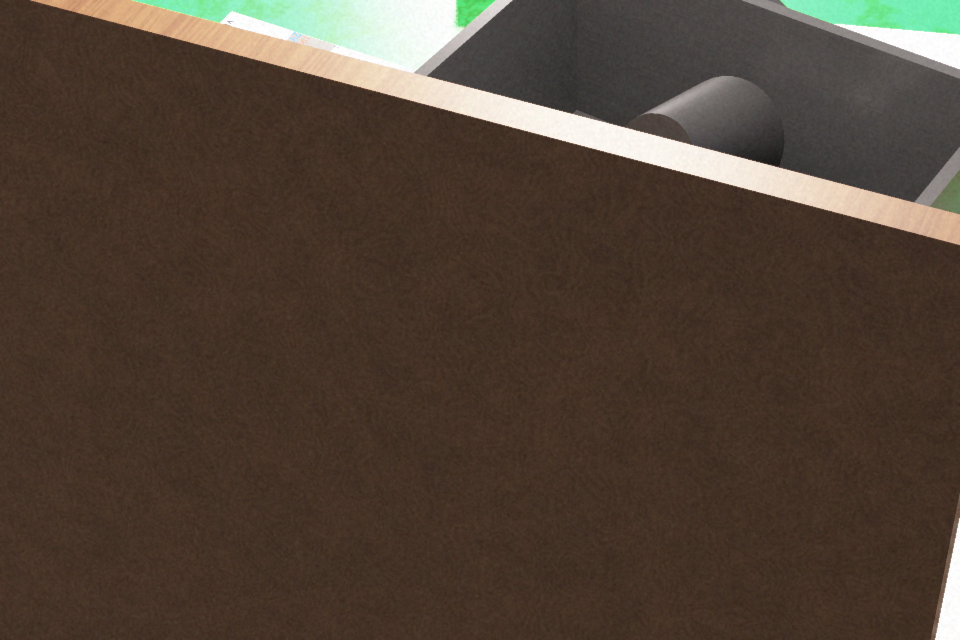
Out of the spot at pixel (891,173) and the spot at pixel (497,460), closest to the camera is the spot at pixel (497,460).
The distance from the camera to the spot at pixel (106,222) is 119 centimetres.
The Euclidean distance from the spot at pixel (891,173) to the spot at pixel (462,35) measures 34 centimetres.
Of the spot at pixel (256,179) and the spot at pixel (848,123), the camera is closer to the spot at pixel (256,179).
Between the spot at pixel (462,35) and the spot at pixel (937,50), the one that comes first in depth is the spot at pixel (462,35).
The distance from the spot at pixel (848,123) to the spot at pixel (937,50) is 26 centimetres.
